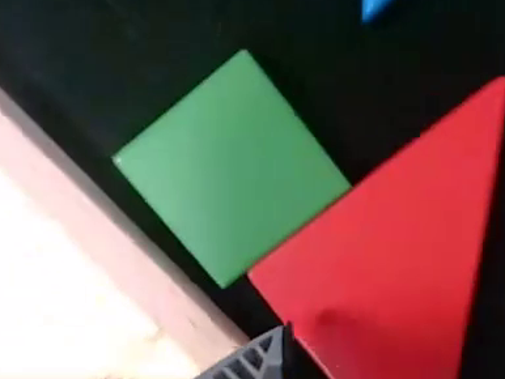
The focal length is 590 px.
Which side of the image is free of the red triangle at <402, 303>, right or left?
(A) left
(B) right
(A)
If a robot asked for the item further left, in the camera's view, chose wrongly, which did it take, the red triangle at <402, 303> or the square at <229, 165>?
(A) the square
(B) the red triangle
(B)
